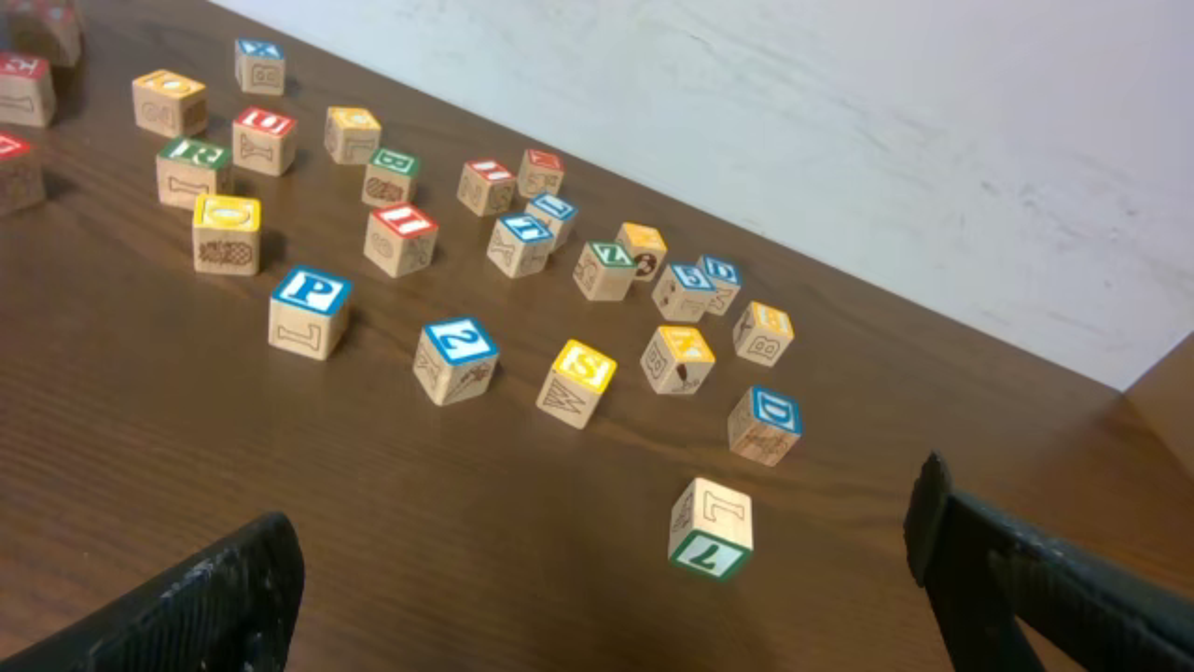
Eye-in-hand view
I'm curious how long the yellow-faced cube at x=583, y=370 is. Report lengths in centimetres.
4.3 cm
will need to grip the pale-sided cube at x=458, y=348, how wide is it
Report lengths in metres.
0.044 m
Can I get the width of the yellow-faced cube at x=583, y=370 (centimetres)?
2.8 cm
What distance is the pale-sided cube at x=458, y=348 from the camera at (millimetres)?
298 mm
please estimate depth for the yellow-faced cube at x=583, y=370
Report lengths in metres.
0.319 m
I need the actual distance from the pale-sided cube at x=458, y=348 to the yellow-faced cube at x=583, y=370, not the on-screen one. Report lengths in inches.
2.6 in
